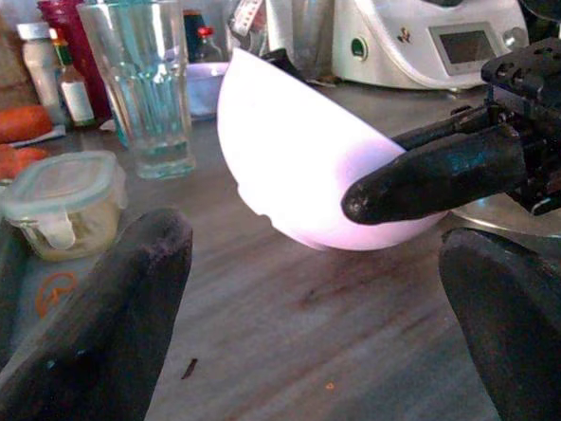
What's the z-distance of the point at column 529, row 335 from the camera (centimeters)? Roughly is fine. 7
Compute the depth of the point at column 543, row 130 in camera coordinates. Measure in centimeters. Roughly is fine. 13
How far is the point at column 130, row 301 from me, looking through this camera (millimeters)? 65
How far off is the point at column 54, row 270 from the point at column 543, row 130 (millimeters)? 258
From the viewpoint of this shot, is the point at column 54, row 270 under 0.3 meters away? yes
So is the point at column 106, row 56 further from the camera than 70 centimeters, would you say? no
